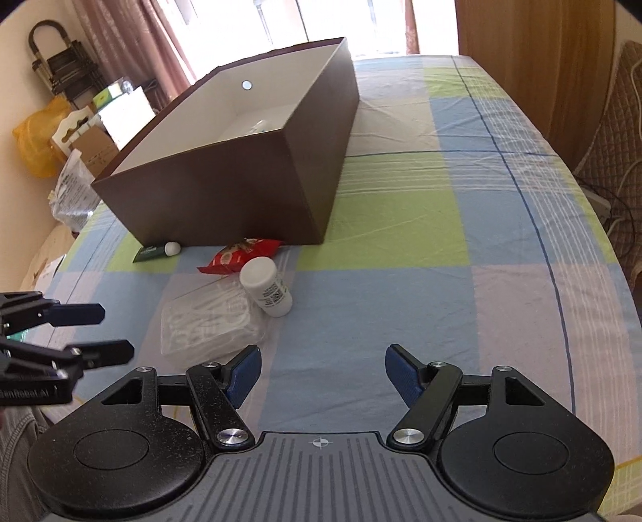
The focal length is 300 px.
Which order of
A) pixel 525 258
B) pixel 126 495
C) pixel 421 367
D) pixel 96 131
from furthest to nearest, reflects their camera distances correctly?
pixel 96 131 → pixel 525 258 → pixel 421 367 → pixel 126 495

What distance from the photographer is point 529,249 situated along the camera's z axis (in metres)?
0.212

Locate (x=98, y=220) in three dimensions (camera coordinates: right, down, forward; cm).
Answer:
(-41.3, -10.9, 44.2)

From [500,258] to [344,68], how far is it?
0.308 meters

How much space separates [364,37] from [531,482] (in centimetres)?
334.2

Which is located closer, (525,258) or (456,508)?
(456,508)

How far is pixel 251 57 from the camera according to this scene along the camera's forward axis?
40.1cm

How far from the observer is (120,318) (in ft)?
0.917

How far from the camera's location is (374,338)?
206 millimetres

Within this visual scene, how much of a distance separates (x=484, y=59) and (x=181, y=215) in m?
0.757

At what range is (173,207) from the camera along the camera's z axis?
259 mm

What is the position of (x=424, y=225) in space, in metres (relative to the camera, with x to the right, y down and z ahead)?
(0.093, -0.047, 0.254)

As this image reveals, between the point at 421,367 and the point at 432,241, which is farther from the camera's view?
the point at 432,241

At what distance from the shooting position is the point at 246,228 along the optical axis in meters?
0.267

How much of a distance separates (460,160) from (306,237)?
200 millimetres

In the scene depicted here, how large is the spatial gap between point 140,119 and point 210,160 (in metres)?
1.382

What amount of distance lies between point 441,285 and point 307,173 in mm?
135

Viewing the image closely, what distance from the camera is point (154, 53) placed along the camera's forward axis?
1.092m

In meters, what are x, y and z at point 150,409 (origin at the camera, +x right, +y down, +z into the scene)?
(-0.042, 0.033, 0.061)

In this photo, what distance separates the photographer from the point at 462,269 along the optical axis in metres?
0.220

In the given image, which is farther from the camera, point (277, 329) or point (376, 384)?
point (277, 329)

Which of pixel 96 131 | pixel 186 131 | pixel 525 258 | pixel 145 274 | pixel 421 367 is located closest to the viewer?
pixel 421 367

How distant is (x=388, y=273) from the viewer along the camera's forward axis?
9.25 inches
